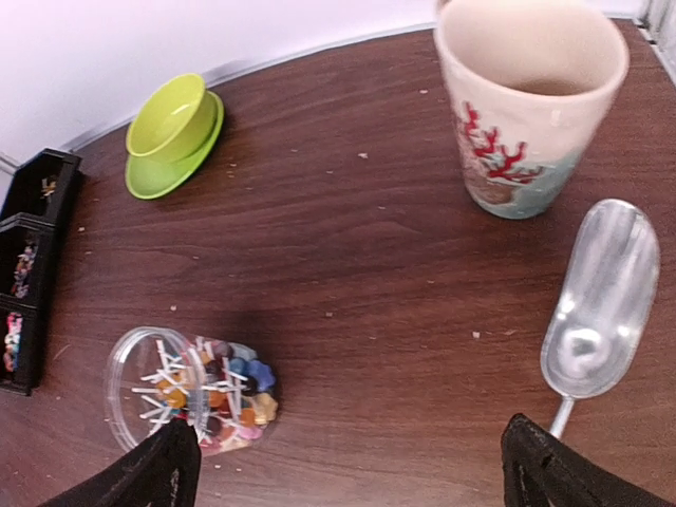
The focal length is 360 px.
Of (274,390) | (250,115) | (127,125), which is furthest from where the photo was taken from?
(127,125)

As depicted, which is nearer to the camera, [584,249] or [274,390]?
[584,249]

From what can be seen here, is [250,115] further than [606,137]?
Yes

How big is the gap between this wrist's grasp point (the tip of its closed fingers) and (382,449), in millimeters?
151

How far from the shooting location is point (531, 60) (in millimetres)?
164

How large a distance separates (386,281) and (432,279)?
3.4 centimetres

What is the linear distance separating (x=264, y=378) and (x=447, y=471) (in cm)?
14.3

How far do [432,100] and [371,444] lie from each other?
0.285m

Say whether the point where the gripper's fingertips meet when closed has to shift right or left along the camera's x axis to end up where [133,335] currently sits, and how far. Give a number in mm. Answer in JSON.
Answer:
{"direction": "left", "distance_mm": 138}

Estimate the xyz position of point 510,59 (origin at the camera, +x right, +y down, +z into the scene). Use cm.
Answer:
(9.6, -10.9, 16.9)

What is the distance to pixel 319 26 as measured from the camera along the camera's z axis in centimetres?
35.4

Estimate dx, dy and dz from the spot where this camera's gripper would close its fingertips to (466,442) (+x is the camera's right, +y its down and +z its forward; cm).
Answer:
(7.9, 7.0, 11.1)

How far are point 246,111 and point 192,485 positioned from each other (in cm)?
37.0

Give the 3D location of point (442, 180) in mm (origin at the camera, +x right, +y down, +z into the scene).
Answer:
(77, -56, 269)

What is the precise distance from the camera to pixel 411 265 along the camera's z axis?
0.837 ft

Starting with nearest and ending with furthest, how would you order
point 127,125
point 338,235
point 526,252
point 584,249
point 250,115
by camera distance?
point 584,249
point 526,252
point 338,235
point 250,115
point 127,125

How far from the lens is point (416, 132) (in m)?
0.291

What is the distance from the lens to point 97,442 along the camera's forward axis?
0.294m

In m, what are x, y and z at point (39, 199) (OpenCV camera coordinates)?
(-0.556, -0.095, 0.486)

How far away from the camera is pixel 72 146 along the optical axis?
21.17 inches

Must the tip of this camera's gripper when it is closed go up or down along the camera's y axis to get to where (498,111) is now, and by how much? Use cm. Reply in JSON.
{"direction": "up", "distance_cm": 11.5}

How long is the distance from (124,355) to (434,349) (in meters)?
0.209

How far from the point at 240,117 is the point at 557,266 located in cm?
34.4

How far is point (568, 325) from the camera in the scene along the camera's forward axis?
0.564 feet

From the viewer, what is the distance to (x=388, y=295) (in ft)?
0.832

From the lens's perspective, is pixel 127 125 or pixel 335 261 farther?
pixel 127 125

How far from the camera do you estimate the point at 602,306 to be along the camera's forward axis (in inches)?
6.38
